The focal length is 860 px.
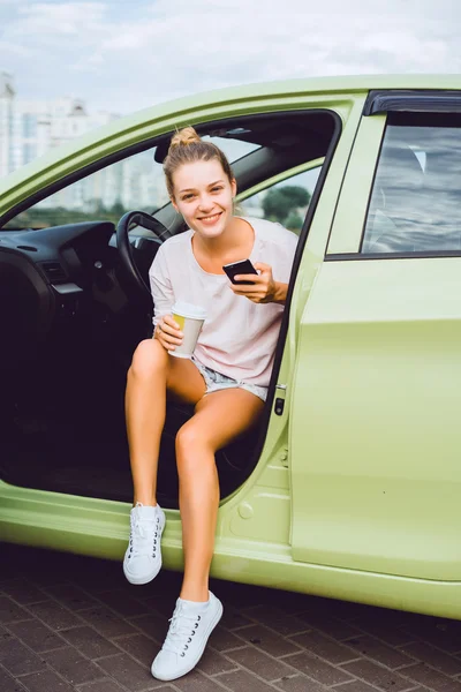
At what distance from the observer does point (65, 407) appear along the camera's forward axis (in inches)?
136

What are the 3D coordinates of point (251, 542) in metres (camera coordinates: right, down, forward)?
(0.06, 0.53, 2.33)

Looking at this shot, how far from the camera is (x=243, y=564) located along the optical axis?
233cm

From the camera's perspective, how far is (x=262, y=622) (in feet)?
8.71

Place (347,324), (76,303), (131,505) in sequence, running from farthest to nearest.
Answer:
(76,303) → (131,505) → (347,324)

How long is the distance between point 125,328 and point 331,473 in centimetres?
145

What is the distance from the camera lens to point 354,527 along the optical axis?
7.18 feet

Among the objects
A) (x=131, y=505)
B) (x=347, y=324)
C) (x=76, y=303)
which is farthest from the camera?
(x=76, y=303)

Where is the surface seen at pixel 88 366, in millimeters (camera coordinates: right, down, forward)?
(-576, 82, 3469)

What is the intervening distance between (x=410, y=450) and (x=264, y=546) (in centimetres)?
50

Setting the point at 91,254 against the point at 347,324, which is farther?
the point at 91,254

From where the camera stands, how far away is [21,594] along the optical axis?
9.15 ft

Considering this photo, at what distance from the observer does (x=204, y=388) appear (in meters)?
2.67

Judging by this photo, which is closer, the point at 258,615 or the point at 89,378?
the point at 258,615

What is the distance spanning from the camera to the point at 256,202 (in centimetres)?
402

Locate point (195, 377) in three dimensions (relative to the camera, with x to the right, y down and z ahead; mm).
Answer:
(-109, 98, 2656)

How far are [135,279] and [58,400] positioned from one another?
2.17ft

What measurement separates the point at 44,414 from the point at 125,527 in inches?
39.4

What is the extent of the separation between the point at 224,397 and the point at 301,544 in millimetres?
518

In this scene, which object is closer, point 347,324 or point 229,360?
point 347,324

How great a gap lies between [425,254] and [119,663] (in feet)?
4.52

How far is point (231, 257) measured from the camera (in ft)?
8.60

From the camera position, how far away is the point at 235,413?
2496mm
